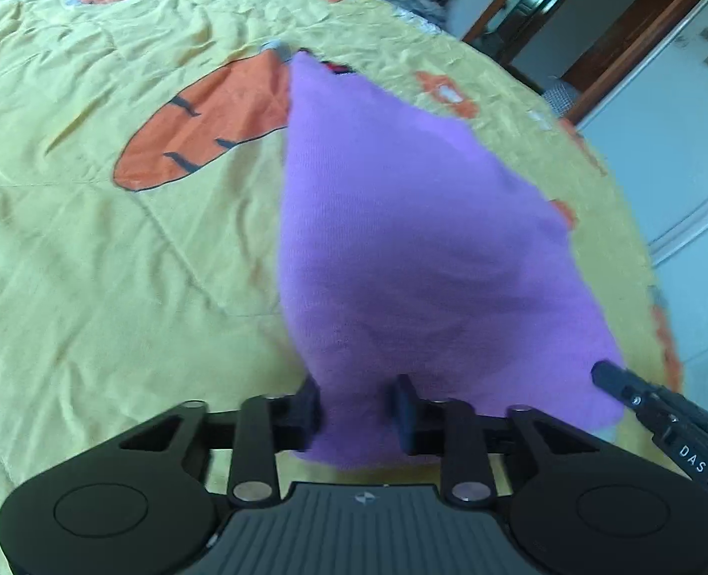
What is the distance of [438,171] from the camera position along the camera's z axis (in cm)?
23.6

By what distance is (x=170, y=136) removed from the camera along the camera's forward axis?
184 mm

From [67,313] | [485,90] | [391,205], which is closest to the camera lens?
[67,313]

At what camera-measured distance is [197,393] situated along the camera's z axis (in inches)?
5.21

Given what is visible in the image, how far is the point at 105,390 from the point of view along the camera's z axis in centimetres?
11.6

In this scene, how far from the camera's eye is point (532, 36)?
9.618 ft

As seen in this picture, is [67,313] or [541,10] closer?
[67,313]

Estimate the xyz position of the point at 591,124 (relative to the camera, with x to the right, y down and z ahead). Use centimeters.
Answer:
(96.3, -67.5, 118.5)

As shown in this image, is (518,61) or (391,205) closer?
(391,205)

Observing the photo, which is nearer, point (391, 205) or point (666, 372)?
point (391, 205)

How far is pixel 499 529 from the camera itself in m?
0.05

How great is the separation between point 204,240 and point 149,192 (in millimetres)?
42

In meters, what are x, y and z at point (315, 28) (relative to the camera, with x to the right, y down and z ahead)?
(-0.043, -0.275, 0.324)

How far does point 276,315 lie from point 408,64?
1.158 feet

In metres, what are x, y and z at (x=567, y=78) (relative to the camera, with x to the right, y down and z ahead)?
(1.537, -1.544, 2.068)

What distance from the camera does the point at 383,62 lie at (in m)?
0.34

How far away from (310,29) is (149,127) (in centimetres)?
23.7

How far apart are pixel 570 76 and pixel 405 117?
9.044ft

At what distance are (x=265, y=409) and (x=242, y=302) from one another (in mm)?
76

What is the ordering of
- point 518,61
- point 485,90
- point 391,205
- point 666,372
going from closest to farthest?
point 391,205
point 666,372
point 485,90
point 518,61

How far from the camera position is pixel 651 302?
0.35 meters

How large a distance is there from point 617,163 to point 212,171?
1.32 meters

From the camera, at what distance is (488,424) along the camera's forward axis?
0.09 meters
